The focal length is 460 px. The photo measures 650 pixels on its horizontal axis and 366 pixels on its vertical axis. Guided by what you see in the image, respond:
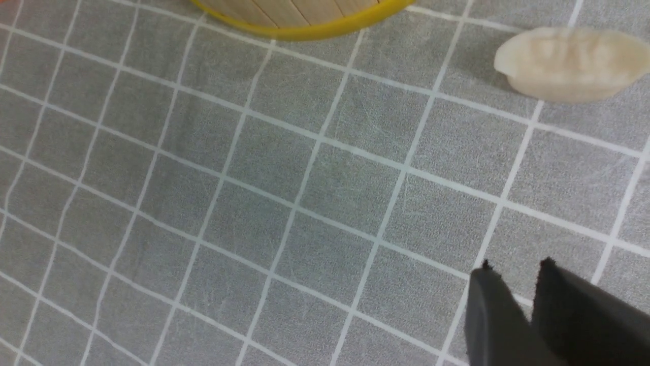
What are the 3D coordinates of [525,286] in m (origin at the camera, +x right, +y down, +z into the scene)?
(0.091, 0.045, 0.220)

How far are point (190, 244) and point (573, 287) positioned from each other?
22.4cm

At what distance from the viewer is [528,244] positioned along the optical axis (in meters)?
0.221

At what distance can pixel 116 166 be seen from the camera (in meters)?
0.294

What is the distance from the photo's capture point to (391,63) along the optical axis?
0.813ft

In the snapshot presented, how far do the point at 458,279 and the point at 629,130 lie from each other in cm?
10.4

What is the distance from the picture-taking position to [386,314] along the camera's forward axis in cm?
23.8

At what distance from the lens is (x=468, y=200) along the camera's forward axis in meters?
0.230

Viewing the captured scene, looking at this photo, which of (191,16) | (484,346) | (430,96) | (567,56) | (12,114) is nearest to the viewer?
(484,346)

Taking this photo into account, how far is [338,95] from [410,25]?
0.053 m

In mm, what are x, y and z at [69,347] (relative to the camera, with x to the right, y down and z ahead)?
(-169, 100, 295)

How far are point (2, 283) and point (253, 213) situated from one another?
0.196 meters

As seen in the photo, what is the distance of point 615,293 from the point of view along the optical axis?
0.686 feet

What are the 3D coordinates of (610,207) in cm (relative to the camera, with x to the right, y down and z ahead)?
(12.6, 0.7, 21.3)

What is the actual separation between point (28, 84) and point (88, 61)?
5.2 centimetres

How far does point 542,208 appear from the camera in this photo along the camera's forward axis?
0.221 meters

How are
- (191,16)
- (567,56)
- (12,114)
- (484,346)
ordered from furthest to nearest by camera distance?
(12,114)
(191,16)
(567,56)
(484,346)

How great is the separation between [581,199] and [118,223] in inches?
10.34

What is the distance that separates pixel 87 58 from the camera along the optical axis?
0.999 ft

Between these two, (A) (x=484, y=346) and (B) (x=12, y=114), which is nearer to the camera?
(A) (x=484, y=346)

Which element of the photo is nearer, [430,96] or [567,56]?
[567,56]

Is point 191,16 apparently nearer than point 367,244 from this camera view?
No

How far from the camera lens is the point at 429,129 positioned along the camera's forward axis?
0.783 feet
